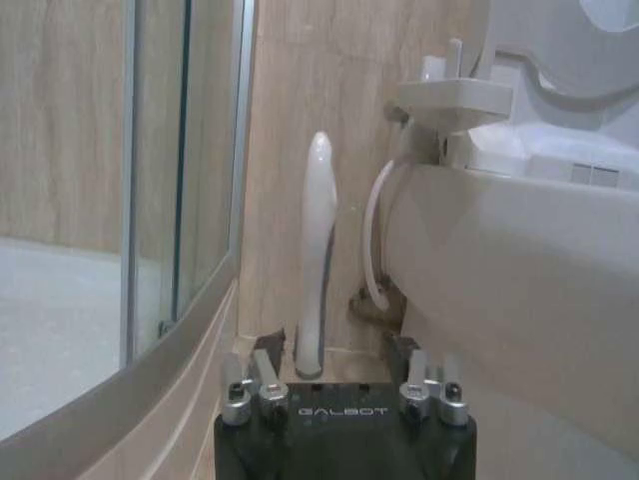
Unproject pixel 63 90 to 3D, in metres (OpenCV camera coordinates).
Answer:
(-0.635, -0.280, 0.798)

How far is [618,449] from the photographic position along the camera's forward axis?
1.072 ft

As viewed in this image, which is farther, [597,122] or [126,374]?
[597,122]

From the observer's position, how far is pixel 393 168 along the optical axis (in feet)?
2.097

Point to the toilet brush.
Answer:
(317, 250)

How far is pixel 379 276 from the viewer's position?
807mm

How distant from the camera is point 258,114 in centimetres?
84.3

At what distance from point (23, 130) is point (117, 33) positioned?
298mm

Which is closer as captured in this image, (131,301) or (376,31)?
(131,301)

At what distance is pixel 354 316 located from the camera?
921 mm

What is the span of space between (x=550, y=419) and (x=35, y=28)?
3.828 feet

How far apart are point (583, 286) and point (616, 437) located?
0.390 ft

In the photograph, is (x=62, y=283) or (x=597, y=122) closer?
(x=597, y=122)

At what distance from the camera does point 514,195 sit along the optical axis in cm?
39.2

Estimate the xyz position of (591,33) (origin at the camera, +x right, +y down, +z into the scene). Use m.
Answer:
(0.421, -0.244, 0.506)

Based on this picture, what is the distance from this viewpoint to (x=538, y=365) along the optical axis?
39.1 cm

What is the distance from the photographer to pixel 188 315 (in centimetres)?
50.8

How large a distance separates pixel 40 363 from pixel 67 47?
1.868 ft
